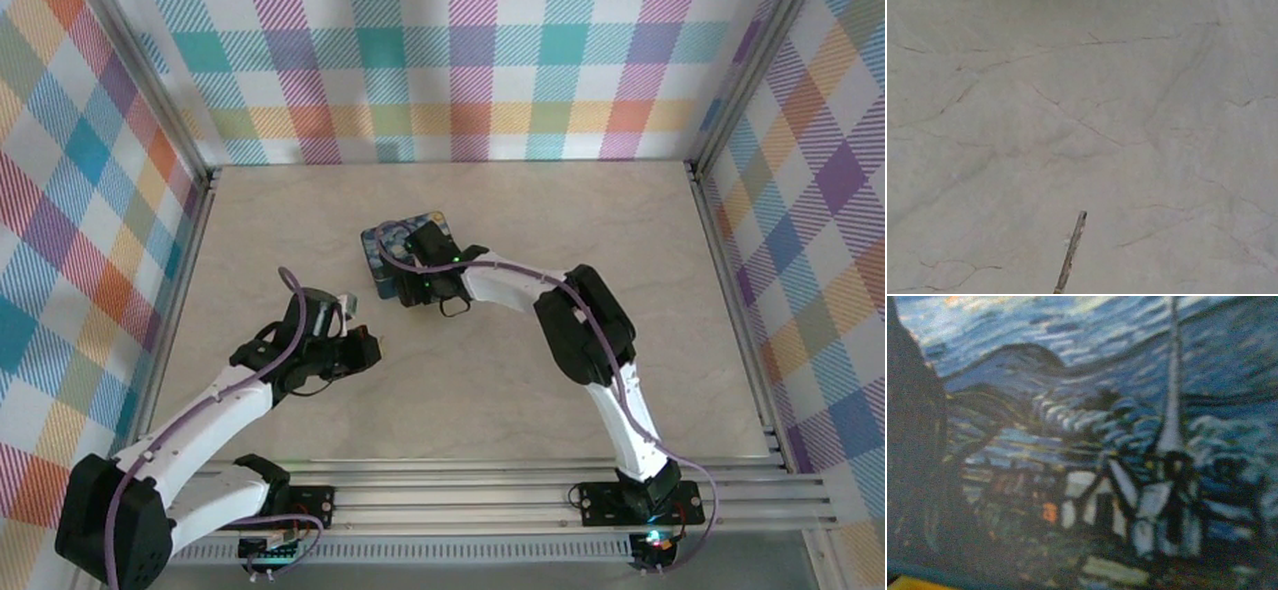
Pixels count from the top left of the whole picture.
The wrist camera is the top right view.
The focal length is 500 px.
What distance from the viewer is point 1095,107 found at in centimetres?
23.7

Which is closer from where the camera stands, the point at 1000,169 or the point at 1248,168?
the point at 1000,169

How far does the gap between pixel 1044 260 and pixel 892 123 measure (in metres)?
0.089

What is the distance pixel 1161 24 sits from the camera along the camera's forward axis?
0.269 m

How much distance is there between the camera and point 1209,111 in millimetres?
295

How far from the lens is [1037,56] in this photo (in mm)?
216

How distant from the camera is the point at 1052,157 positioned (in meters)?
0.220

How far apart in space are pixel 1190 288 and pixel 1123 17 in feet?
0.499

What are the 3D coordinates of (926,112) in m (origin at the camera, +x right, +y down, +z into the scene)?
(-0.058, -0.013, 0.182)

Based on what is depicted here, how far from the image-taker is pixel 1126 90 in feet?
0.824

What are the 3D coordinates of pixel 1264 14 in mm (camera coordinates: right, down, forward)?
(116, -84, 335)

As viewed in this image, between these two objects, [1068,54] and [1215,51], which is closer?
[1068,54]

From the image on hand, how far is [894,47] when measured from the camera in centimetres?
17.4

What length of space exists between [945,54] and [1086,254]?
0.110 m

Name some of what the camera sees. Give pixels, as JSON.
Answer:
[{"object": "key", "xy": [1062, 276]}]

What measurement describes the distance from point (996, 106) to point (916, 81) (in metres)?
0.035

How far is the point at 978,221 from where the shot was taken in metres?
0.194

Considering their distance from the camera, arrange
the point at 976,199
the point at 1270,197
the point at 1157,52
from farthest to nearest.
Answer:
the point at 1270,197 → the point at 1157,52 → the point at 976,199
